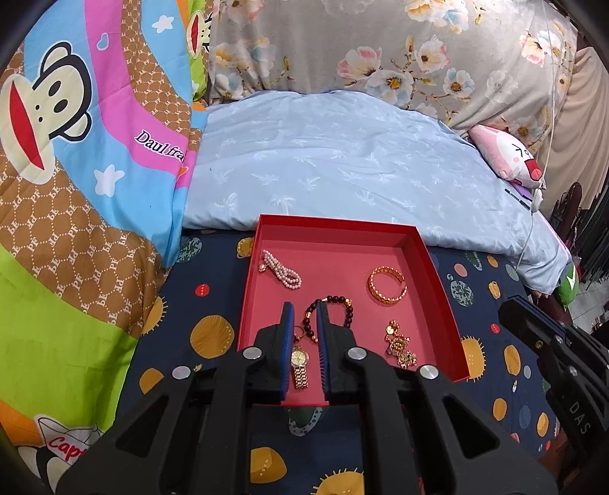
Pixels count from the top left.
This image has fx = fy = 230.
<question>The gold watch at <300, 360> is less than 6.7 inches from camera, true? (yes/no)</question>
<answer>no</answer>
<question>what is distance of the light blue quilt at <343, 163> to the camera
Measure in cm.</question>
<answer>48.3 centimeters or so.</answer>
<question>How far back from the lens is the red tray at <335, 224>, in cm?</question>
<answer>It's about 33.5 centimeters away.</answer>
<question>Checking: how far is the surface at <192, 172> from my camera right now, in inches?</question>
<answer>I'd estimate 15.3 inches.</answer>
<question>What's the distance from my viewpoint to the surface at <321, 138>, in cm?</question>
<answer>Roughly 57.5 centimeters.</answer>
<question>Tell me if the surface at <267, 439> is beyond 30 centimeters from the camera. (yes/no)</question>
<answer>no</answer>
